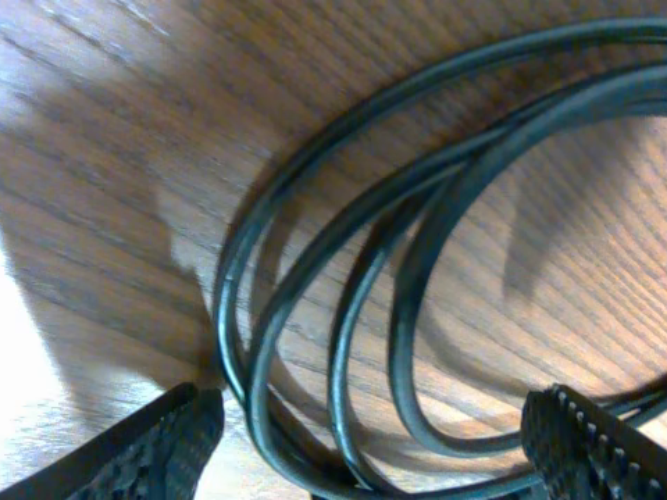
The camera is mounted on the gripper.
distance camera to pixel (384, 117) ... 8.0 centimetres
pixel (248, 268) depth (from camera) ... 8.9 centimetres
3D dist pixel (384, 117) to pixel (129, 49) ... 4.1 centimetres
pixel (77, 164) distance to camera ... 7.3 centimetres
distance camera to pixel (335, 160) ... 8.2 centimetres
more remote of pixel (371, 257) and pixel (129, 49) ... pixel (371, 257)
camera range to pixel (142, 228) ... 8.0 centimetres
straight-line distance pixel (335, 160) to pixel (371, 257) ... 2.2 centimetres
